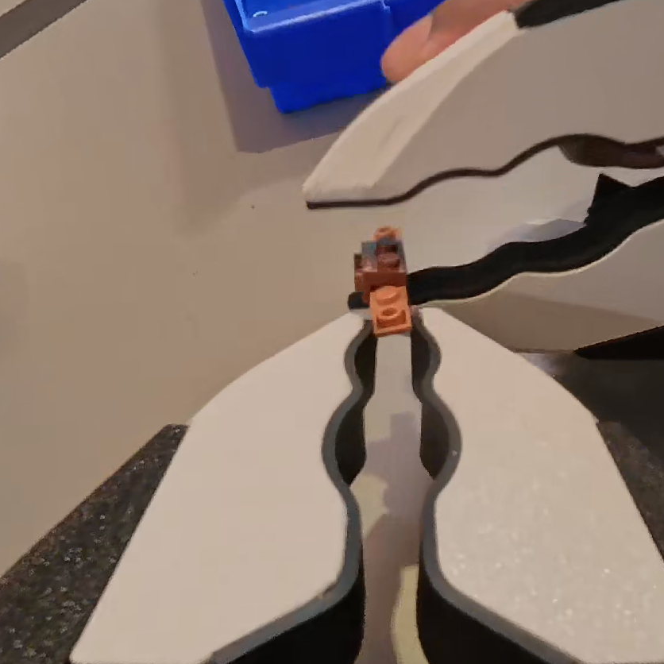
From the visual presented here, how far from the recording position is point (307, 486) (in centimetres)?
8.4

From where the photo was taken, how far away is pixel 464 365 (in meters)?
0.106

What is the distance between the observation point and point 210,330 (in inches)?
9.68

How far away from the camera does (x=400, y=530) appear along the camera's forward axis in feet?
0.594

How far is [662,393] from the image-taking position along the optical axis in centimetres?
19.2

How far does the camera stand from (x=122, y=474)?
0.088 metres

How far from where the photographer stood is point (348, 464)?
0.105 m

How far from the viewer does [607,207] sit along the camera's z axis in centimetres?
14.8

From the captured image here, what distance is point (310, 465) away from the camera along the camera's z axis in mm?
87
